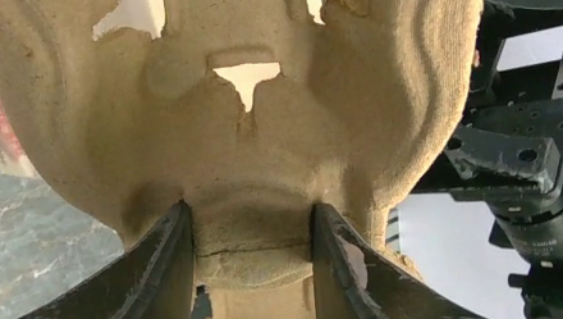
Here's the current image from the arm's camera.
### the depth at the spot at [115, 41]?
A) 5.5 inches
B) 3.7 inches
A

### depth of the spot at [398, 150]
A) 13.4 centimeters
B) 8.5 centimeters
A

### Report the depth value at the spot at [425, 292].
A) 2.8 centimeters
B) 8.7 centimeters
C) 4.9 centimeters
B

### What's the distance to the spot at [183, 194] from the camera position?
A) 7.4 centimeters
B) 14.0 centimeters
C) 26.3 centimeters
B

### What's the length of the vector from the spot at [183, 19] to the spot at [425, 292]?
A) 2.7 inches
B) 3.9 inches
B

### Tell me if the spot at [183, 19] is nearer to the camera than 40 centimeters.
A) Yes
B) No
A

